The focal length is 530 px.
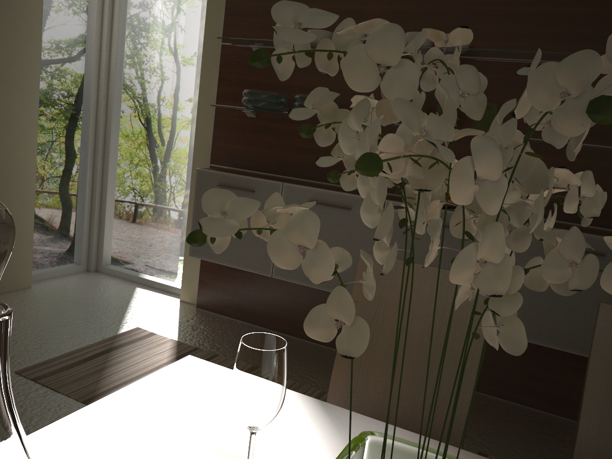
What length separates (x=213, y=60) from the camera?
362 centimetres

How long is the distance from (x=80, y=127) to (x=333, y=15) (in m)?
4.22

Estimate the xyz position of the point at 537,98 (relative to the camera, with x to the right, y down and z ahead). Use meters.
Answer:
(0.11, -0.06, 0.25)

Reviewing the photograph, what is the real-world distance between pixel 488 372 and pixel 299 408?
7.54ft

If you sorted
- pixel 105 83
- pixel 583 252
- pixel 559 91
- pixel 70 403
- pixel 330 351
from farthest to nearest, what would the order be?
1. pixel 105 83
2. pixel 330 351
3. pixel 70 403
4. pixel 583 252
5. pixel 559 91

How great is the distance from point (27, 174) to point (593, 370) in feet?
11.8

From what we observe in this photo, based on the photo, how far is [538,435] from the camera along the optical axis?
2641 mm

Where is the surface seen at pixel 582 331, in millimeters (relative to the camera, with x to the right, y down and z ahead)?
(1286, 474, 2467)

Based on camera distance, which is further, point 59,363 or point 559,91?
point 59,363

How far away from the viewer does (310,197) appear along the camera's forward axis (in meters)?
2.99

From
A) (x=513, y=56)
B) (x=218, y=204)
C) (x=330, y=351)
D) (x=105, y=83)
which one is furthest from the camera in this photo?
(x=105, y=83)

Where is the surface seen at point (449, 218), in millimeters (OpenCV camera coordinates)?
(723, -56, 2677)

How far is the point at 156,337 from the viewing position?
10.6 ft

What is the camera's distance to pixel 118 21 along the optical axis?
4.07 m

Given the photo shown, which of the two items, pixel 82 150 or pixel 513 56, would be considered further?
pixel 82 150

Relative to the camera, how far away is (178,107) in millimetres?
3933

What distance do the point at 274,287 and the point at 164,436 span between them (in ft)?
8.82

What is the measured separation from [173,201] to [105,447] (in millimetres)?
3337

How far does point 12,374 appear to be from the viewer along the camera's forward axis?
2.57 meters

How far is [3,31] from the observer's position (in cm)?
329

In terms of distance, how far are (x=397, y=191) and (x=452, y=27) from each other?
2849 mm

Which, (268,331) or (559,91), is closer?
(559,91)

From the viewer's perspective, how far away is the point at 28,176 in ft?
11.9
